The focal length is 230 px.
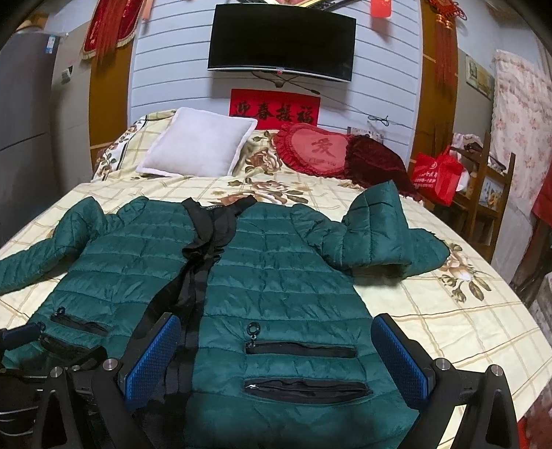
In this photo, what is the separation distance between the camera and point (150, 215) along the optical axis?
16.02 inches

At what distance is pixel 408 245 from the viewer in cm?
29.6

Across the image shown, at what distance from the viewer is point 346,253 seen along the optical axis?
314 millimetres

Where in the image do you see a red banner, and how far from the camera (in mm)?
(276, 107), 1147 mm

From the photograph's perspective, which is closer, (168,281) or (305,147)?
(168,281)

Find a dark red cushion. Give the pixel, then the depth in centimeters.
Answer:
(374,159), 117.0 centimeters

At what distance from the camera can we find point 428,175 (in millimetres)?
1110

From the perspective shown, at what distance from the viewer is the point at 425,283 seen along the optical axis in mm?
344

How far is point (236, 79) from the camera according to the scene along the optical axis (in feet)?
3.474

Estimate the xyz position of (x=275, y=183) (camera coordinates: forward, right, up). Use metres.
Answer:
(0.791, -0.002, 0.145)

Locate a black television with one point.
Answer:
(281, 45)

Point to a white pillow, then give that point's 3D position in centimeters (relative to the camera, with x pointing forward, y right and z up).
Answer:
[197, 144], at (84.4, -31.4, 33.0)

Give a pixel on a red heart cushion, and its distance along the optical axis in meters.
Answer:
[316,150], 1.125 meters

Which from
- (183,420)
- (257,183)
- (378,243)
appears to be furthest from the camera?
(257,183)

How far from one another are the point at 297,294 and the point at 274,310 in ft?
0.139

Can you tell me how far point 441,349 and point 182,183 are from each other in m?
0.806

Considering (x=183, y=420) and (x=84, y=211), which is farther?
(x=84, y=211)

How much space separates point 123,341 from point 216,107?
1247 mm

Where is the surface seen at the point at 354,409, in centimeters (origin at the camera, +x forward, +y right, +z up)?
(13.1, 6.6, -14.8)

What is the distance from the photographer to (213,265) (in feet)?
0.955

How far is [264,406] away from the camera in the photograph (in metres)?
0.131

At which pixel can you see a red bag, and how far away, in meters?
(437, 174), 1.031 meters

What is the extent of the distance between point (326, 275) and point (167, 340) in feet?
0.836
